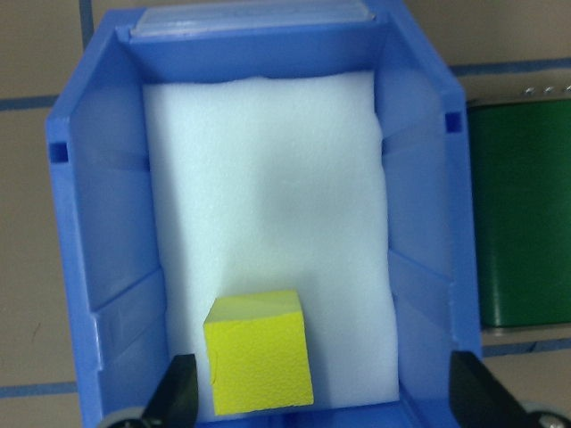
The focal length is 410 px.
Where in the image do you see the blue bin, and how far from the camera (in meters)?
(103, 267), 0.224 meters

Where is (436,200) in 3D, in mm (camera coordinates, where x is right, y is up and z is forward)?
(77, 7, 217)

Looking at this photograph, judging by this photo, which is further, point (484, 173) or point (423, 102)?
point (484, 173)

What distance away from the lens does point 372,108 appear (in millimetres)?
303

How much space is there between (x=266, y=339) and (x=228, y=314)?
0.100 feet

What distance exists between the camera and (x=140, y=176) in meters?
0.286

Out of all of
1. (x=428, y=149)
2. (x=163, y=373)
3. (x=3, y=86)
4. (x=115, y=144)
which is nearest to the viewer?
(x=428, y=149)

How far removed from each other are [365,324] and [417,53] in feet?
0.629

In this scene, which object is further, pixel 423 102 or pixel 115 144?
pixel 115 144

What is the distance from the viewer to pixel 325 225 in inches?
12.11

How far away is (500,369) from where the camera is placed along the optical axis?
1.144 ft

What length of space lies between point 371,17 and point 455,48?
0.353ft

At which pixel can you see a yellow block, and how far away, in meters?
(259,363), 0.254 meters

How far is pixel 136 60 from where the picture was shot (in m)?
0.278

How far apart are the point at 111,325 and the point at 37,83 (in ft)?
0.729

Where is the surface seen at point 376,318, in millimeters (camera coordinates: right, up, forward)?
(65, -79, 311)

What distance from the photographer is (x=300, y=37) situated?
0.270 metres

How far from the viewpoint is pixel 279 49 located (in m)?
0.279

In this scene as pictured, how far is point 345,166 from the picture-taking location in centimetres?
30.5
